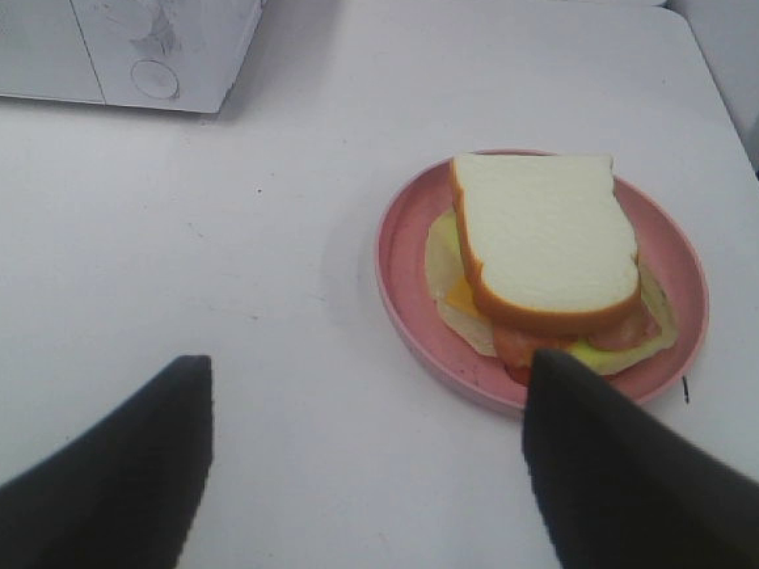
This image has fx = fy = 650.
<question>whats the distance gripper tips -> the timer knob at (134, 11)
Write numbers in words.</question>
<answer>forty centimetres</answer>
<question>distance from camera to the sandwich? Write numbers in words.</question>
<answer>thirty-nine centimetres</answer>
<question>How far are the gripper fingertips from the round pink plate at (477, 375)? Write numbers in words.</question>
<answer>twenty-eight centimetres</answer>
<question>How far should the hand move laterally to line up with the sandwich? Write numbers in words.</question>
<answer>right ten centimetres</answer>
